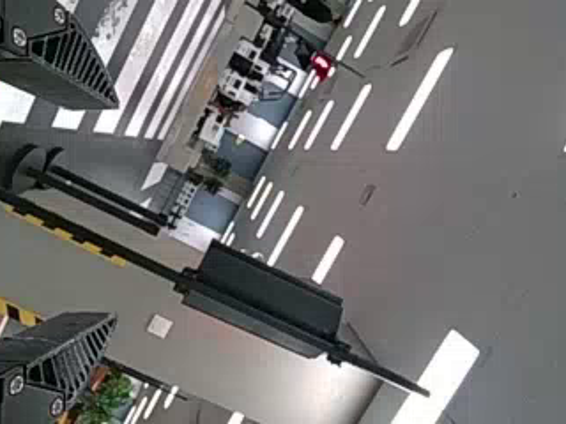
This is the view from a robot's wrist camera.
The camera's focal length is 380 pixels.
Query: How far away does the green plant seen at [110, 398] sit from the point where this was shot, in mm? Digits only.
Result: 7338
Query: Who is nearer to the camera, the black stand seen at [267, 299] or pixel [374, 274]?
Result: black stand seen at [267, 299]
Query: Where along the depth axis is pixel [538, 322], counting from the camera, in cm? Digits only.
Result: 187.8
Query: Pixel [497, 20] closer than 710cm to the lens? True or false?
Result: True
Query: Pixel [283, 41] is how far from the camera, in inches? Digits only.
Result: 359.7
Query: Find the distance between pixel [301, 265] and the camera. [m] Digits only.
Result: 5.299
